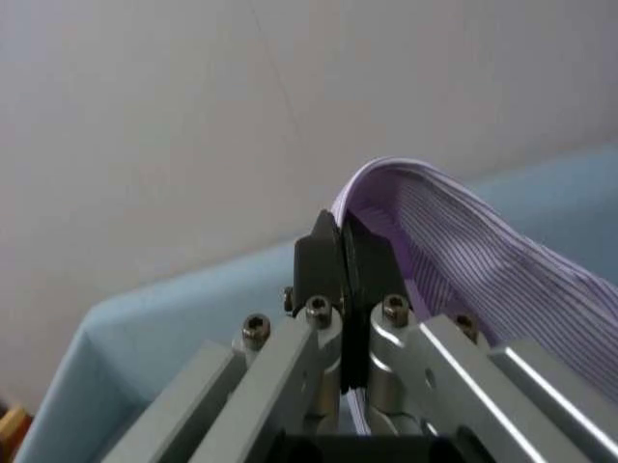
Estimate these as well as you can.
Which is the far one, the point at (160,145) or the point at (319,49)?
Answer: point at (160,145)
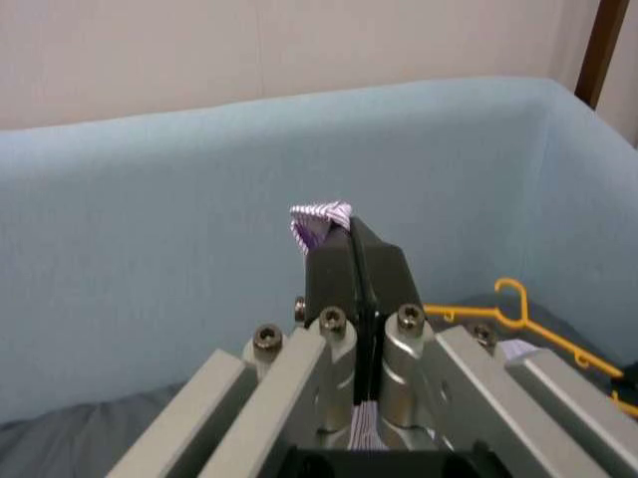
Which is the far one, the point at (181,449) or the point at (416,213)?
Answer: point at (416,213)
